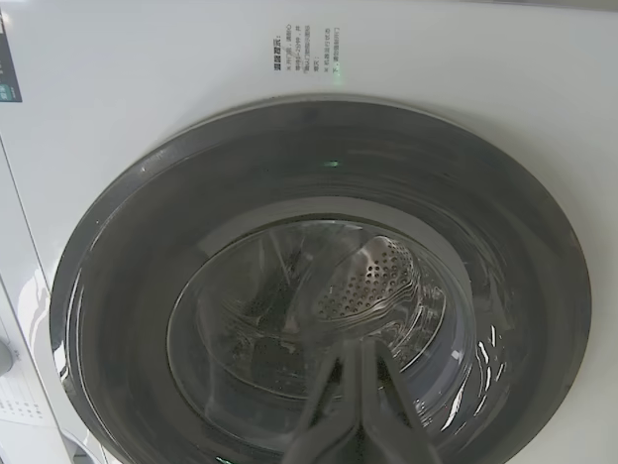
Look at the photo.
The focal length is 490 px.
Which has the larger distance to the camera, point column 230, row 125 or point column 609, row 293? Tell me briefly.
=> Point column 609, row 293, by depth.
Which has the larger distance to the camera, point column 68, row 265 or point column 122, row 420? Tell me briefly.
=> Point column 122, row 420, by depth.
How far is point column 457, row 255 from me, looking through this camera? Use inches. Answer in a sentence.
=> The camera is 16.4 inches from point column 457, row 255.
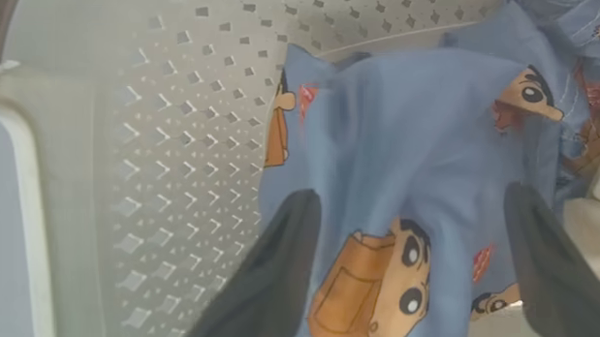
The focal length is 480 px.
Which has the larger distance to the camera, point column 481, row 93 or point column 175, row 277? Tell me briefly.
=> Point column 175, row 277, by depth.
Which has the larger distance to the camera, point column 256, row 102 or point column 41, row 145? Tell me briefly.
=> Point column 256, row 102, by depth.
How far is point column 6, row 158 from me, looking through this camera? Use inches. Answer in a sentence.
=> The camera is 6.0 inches from point column 6, row 158.
